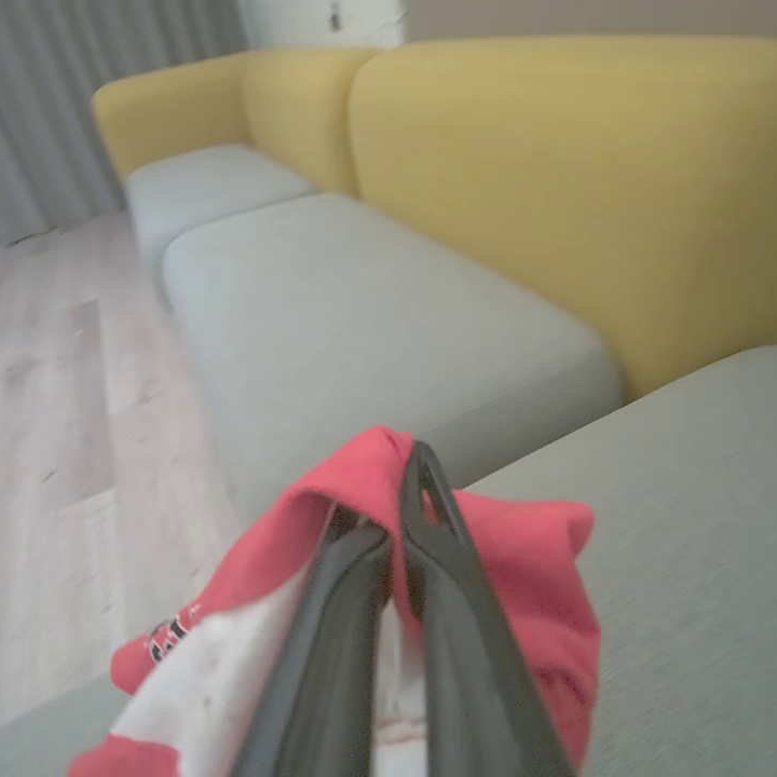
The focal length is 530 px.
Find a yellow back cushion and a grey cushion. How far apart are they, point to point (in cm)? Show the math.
Yellow back cushion: at (626, 165), depth ~ 69.9 cm
Grey cushion: at (353, 330), depth ~ 84.1 cm
Gap across the image ~ 42.7 cm
Depth gap = 84.1 - 69.9 = 14.2 cm
Distance = sqrt(gap across the image**2 + depth gap**2) = sqrt(42.7**2 + 14.2**2) = 45.0 cm
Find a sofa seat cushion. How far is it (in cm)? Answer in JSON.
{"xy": [218, 181], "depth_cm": 180.7}
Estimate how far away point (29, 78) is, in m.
2.725
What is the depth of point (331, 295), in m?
0.954
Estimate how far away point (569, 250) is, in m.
0.849
